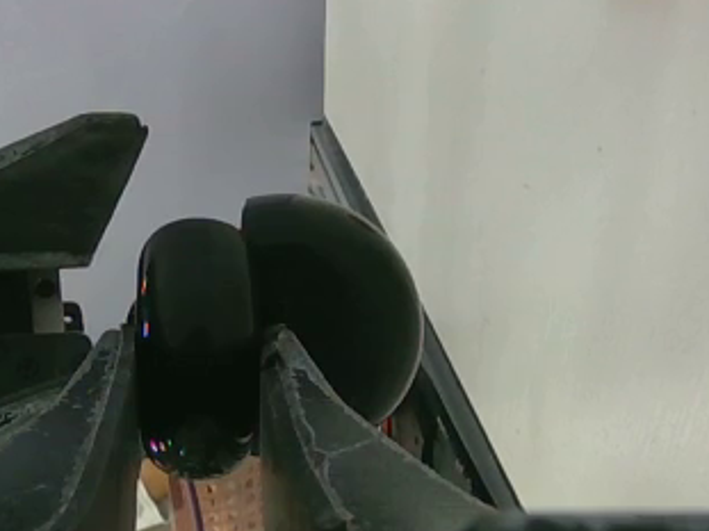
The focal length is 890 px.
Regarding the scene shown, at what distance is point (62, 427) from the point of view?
9.5cm

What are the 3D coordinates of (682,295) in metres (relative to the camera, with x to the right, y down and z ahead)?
(0.100, 0.009, 0.294)

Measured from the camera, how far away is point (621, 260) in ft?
1.079

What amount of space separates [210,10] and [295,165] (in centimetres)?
18.1

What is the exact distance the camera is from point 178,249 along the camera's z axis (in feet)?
0.444

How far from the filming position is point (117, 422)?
0.103m

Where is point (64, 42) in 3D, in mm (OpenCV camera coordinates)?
(-258, -200, 762)

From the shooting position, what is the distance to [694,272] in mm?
287

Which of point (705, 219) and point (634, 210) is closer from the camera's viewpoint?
point (705, 219)

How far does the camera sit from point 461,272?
495 millimetres

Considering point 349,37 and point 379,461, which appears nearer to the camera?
point 379,461

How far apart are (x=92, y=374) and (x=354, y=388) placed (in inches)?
2.20

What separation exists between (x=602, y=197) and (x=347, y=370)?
20.4 cm

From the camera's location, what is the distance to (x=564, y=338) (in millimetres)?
381

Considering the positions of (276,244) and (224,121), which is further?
(224,121)

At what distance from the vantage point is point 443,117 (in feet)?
1.629

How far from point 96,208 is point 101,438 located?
0.121 m

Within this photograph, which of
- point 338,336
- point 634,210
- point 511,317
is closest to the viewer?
point 338,336

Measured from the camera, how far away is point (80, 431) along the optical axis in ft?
0.310

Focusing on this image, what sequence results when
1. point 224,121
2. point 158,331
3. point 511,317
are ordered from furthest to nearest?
point 224,121 > point 511,317 > point 158,331

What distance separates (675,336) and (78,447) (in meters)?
0.247

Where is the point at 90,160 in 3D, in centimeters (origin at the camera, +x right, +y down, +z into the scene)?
(-5.7, -2.3, 18.7)

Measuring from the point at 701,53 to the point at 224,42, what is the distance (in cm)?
58.7
